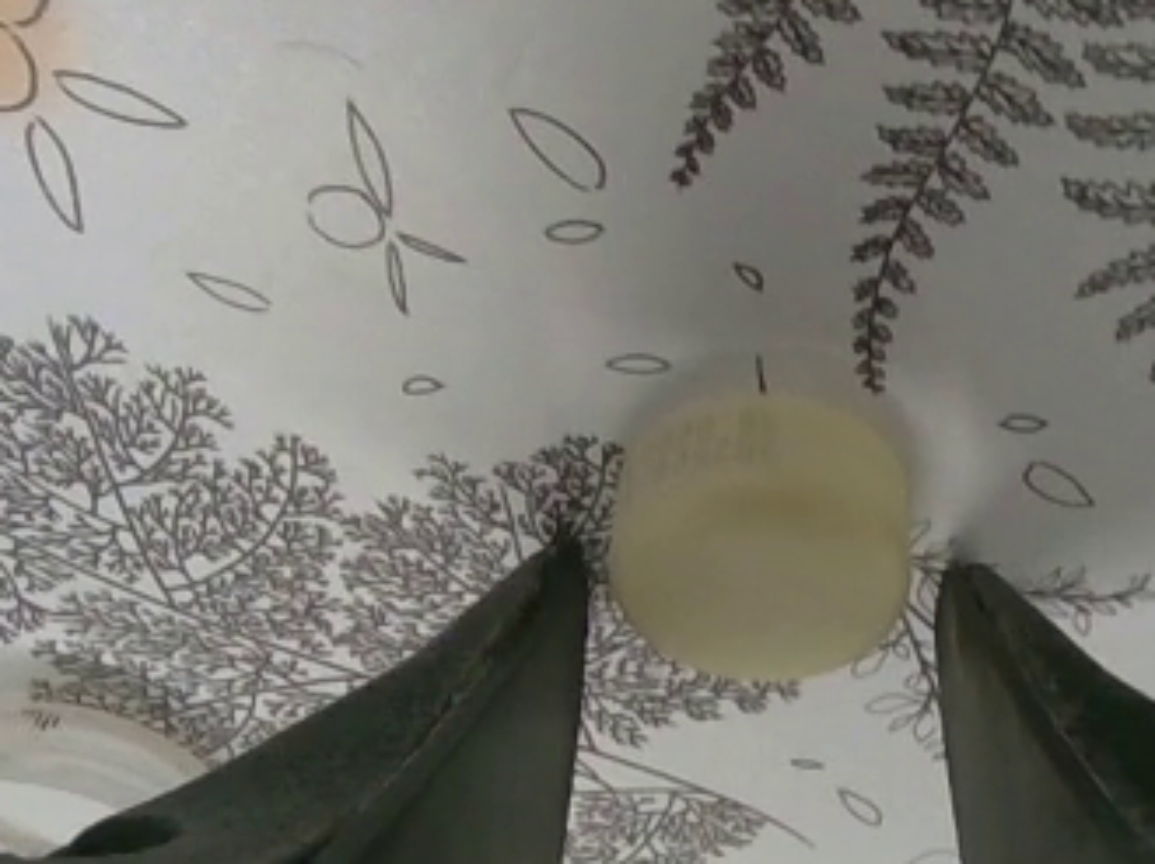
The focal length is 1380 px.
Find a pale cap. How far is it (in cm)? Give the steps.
Pixel: (761, 522)
Edge pixels: (614, 536), (908, 536)
Size in the image = 908 - 614 = 294 px
Real size ≈ 2.9 cm
Depth = focal length × real size / size in the image = 1380 × 2.9 / 294 = 13.6 cm
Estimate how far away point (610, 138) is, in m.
0.12
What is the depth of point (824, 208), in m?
0.12
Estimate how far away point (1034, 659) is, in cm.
11.0
